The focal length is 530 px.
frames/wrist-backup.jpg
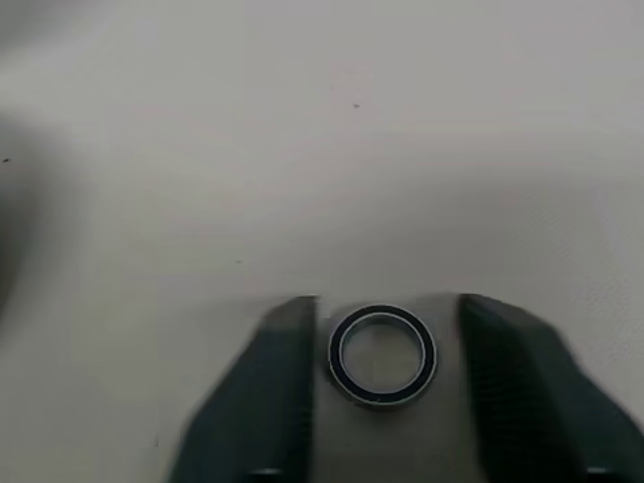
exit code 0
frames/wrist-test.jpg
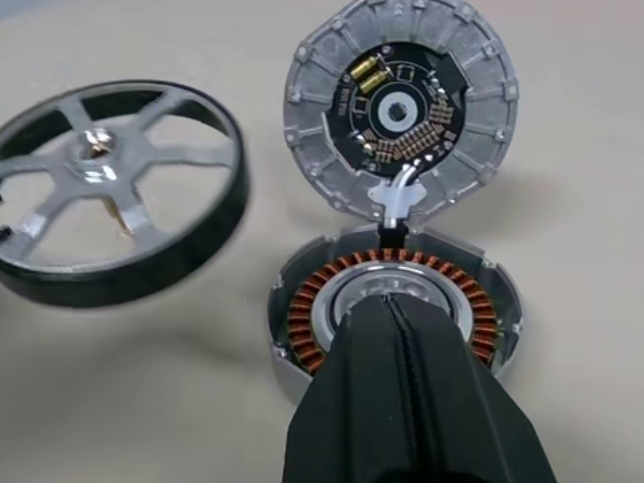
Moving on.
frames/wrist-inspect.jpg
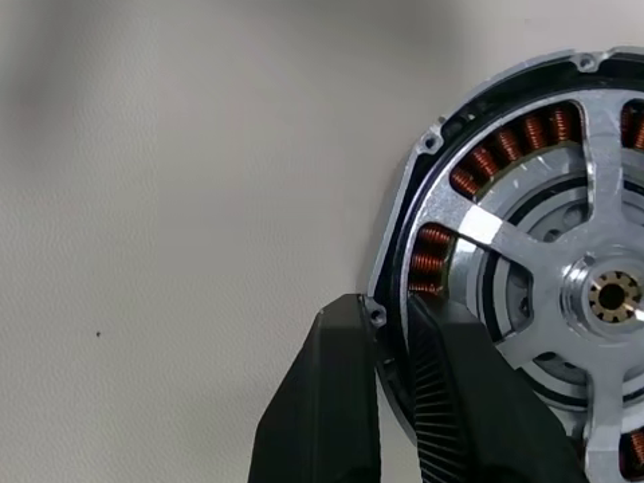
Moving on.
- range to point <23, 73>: 10.5 centimetres
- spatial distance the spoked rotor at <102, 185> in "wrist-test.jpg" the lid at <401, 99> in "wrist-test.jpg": 11.9 centimetres
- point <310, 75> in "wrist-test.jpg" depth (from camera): 20.9 centimetres
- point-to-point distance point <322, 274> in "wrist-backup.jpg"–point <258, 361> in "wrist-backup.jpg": 3.5 centimetres
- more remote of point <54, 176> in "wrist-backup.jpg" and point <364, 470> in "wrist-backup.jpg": point <54, 176> in "wrist-backup.jpg"
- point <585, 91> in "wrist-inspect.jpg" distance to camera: 9.9 centimetres
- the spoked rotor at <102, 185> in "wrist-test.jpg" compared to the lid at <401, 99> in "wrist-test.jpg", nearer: the spoked rotor
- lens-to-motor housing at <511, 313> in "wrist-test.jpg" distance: 19.0 centimetres
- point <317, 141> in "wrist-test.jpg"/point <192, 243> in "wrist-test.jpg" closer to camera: point <192, 243> in "wrist-test.jpg"
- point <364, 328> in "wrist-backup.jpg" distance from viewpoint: 10.0 centimetres
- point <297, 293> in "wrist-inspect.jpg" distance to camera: 11.4 centimetres
